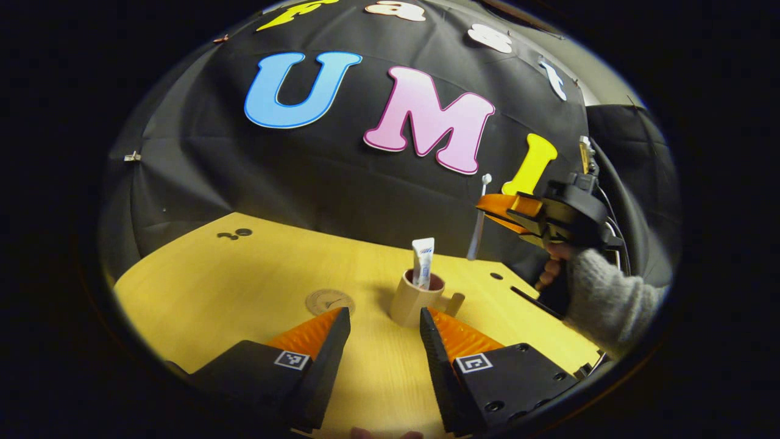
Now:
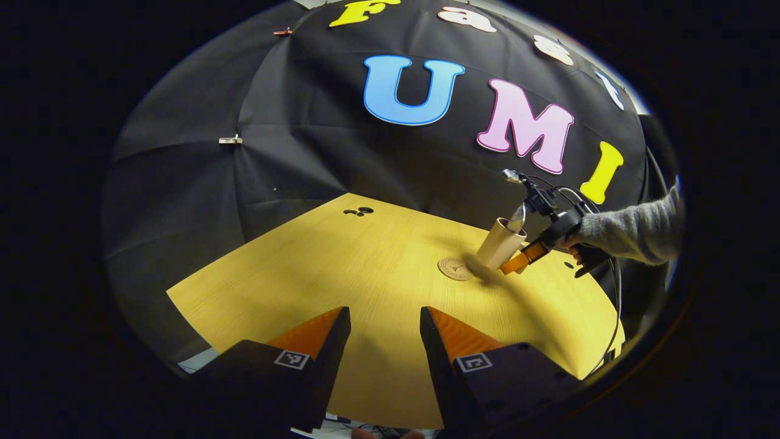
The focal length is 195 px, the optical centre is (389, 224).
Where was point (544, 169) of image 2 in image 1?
[453, 169]
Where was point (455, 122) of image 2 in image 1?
[343, 121]
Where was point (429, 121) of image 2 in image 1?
[307, 121]
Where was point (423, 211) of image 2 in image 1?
[314, 229]
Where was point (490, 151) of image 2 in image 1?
[381, 152]
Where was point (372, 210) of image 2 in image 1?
[251, 231]
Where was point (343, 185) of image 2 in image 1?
[228, 204]
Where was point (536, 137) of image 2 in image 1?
[442, 131]
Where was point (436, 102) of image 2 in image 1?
[318, 98]
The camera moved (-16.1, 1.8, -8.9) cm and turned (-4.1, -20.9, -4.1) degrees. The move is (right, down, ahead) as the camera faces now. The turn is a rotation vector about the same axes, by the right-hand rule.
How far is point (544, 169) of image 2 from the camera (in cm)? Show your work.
In image 1: (453, 169)
Lens distortion: too large to triangulate
Depth ≈ 51.0 cm
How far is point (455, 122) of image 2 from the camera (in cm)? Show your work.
In image 1: (343, 121)
Lens distortion: too large to triangulate
Depth ≈ 52.9 cm
